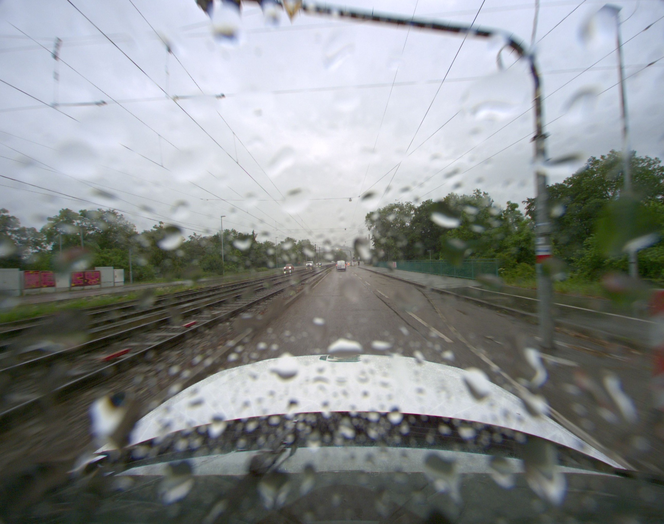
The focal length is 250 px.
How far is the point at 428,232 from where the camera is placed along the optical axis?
2452 inches

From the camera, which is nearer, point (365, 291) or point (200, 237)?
point (365, 291)

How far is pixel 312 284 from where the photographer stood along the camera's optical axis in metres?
16.1

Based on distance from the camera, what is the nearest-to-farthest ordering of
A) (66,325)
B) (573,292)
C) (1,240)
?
(66,325) → (573,292) → (1,240)

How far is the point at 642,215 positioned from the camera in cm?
2606

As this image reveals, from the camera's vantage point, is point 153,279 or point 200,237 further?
point 200,237

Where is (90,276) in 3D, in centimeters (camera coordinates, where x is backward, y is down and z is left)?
(-1871, 123, 1856)

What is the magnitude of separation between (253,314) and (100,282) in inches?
783

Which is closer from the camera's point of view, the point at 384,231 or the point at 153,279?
the point at 153,279

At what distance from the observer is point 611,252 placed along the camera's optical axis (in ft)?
90.0

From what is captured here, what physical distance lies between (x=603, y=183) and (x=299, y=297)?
59.0 m

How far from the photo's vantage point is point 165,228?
40.7m

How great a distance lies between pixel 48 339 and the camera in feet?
18.0

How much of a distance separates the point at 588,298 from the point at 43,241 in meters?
61.4

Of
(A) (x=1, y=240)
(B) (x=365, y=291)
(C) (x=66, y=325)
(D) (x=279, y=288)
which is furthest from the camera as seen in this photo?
(A) (x=1, y=240)

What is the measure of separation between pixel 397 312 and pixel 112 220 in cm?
5897

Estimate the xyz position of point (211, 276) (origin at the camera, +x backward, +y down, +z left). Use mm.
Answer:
(-32712, 2030, 16425)

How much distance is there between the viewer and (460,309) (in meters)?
7.68

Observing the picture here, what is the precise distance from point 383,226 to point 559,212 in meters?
34.7

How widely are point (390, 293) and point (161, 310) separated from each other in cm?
925

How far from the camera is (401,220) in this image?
230ft

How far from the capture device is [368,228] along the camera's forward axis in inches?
2861

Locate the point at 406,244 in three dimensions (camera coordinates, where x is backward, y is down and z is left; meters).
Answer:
(-60.34, -3.78, -16.97)
